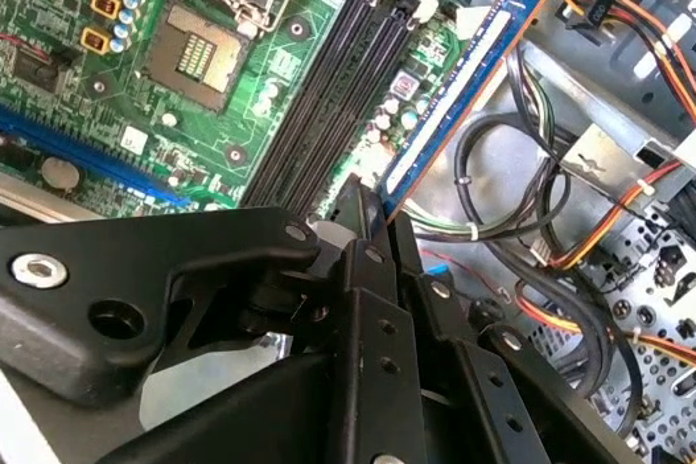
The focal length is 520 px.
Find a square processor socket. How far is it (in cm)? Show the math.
Position in the image: (197, 56)
Edge pixels: (155, 38), (237, 78)
Apparent span = sqrt((237 - 155)**2 + (78 - 38)**2) = 91 px
True span ~ 4.3 cm
Depth = focal length * true span / apparent span = 520 * 4.3 / 91 = 24.6 cm
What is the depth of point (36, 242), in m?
0.073
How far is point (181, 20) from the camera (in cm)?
24.6
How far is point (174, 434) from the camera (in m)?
0.062
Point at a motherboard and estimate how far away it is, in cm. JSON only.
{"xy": [126, 69], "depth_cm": 26.1}
